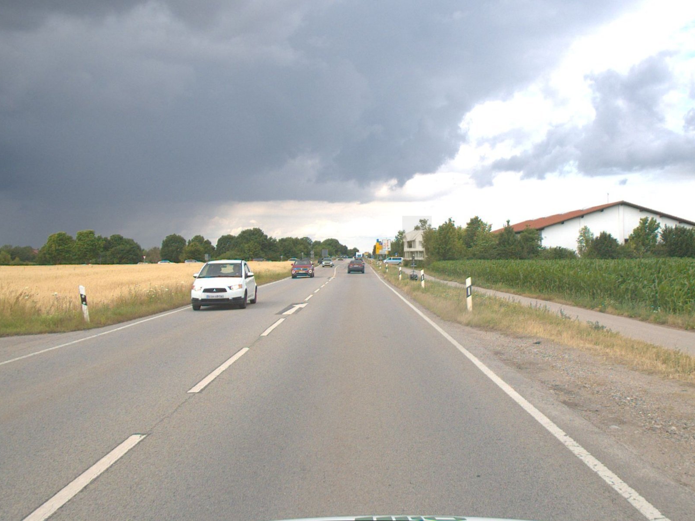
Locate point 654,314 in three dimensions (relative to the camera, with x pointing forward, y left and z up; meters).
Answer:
(18.99, -8.44, -1.42)

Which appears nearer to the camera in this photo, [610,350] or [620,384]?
[620,384]

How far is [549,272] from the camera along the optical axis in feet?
111

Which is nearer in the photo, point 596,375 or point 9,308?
point 596,375

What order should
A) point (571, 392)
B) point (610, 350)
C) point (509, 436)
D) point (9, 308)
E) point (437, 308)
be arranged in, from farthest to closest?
point (437, 308) → point (9, 308) → point (610, 350) → point (571, 392) → point (509, 436)

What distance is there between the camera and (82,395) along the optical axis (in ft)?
26.7

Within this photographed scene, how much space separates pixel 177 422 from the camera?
658 centimetres

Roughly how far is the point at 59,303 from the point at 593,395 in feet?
51.5

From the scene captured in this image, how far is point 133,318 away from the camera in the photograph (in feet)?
63.2

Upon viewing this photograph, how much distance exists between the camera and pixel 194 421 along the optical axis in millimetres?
6533

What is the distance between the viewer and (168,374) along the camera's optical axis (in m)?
9.52

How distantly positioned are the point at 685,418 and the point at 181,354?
308 inches

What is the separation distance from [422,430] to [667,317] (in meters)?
14.2

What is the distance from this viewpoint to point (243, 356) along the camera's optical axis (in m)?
11.0

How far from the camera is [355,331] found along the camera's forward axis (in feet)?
48.4

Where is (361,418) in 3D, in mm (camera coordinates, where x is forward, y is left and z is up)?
(6660, -136, -1432)

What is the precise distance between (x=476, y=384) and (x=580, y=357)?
2696mm

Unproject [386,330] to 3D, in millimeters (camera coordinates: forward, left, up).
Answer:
(15166, -854, -1436)

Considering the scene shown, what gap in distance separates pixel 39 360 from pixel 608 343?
30.7 feet

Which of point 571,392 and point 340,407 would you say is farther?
point 571,392

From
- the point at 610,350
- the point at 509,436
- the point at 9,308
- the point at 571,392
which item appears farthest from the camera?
the point at 9,308

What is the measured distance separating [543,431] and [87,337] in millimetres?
11221

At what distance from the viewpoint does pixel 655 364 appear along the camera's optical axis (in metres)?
9.68
